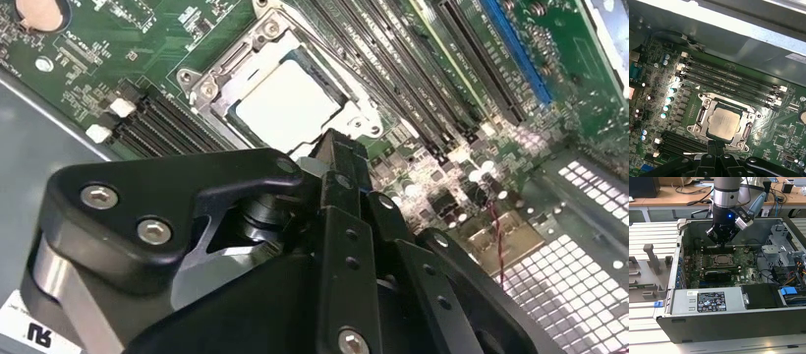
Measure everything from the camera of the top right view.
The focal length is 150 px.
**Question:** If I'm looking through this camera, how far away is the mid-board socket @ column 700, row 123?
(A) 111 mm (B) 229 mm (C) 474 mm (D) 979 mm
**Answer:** (B) 229 mm

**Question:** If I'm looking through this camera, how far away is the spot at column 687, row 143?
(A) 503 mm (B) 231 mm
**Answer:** (B) 231 mm

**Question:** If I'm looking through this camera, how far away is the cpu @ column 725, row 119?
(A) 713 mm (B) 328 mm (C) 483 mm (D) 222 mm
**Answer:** (D) 222 mm

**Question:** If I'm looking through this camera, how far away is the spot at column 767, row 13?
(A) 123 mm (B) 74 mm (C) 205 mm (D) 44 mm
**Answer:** (B) 74 mm

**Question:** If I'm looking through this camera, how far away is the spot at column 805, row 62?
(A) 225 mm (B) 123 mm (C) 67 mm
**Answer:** (B) 123 mm

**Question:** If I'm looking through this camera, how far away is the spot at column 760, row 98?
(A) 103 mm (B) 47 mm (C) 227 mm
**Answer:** (C) 227 mm

